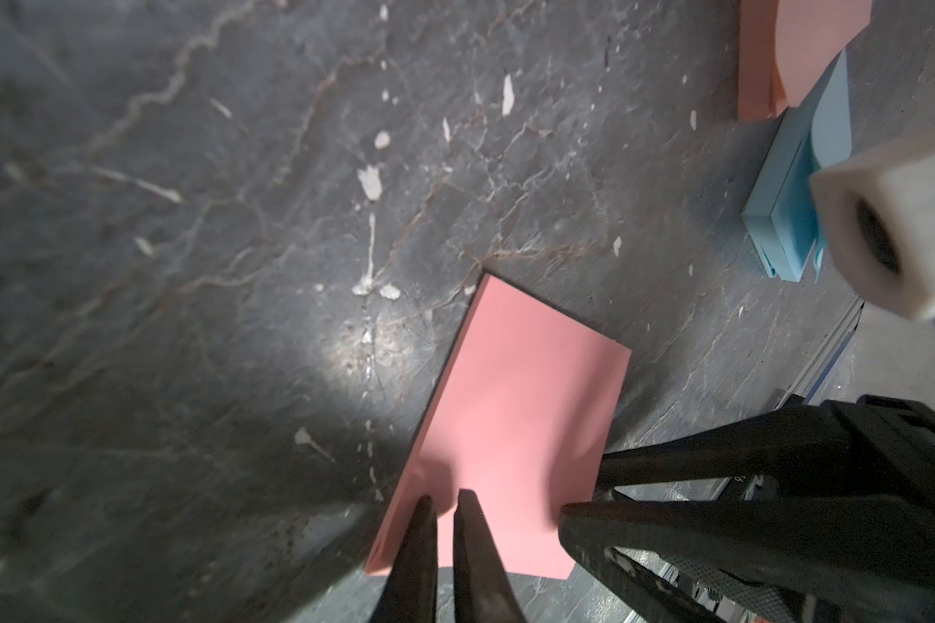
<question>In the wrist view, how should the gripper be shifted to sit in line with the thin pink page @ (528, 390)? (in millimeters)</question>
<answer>24 right and 23 up</answer>
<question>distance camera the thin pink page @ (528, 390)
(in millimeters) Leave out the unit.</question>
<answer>104</answer>
